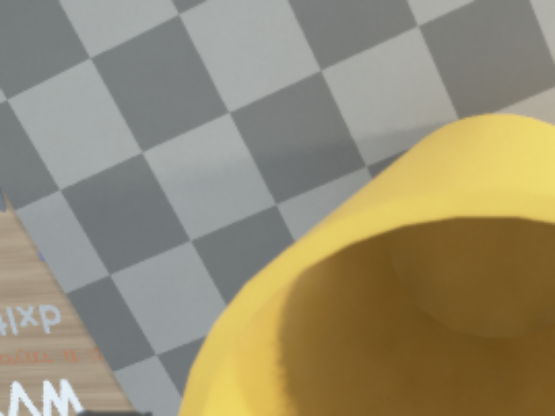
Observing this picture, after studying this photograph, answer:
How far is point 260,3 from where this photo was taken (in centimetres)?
20.0

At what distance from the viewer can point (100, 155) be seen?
0.725 ft

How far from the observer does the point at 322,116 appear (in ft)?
0.67

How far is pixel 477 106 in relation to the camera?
195 millimetres

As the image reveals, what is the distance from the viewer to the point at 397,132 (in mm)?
201
